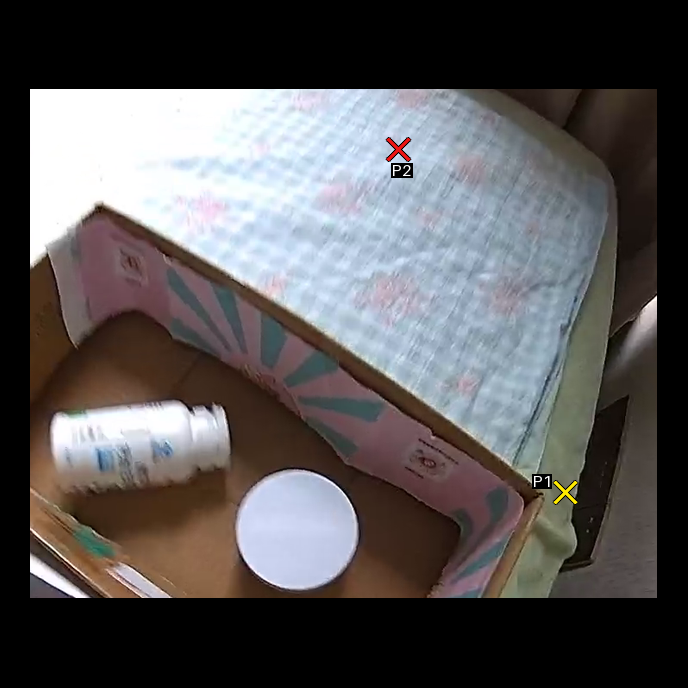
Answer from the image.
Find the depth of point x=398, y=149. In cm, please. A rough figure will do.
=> 52 cm.
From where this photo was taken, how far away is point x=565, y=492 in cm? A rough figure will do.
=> 41 cm.
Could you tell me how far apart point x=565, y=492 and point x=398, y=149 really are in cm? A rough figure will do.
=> 36 cm.
